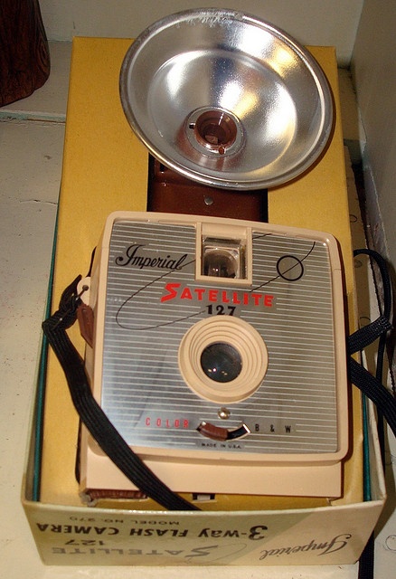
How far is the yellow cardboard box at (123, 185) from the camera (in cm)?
28.2
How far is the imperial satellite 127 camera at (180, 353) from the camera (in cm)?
26.4
